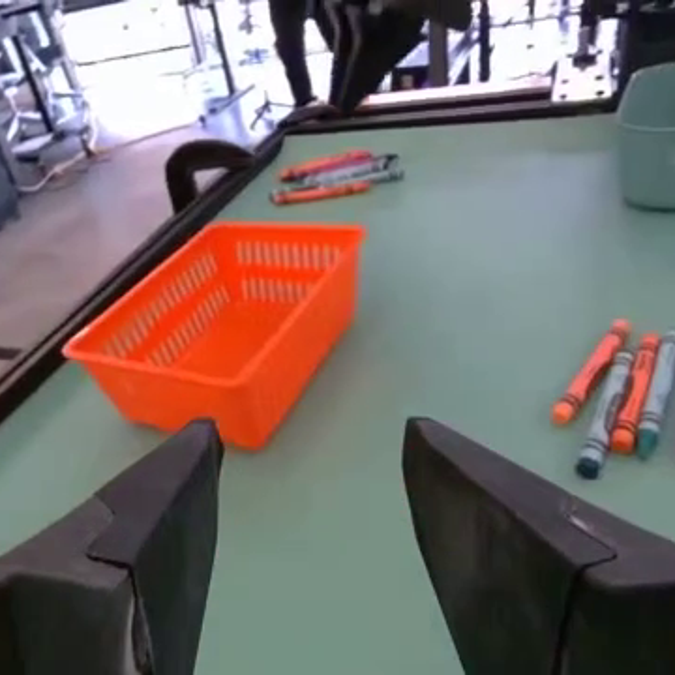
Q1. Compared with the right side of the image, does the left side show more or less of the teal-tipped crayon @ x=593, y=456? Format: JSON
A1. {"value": "less"}

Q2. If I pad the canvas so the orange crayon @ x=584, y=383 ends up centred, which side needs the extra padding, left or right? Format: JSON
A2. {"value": "right"}

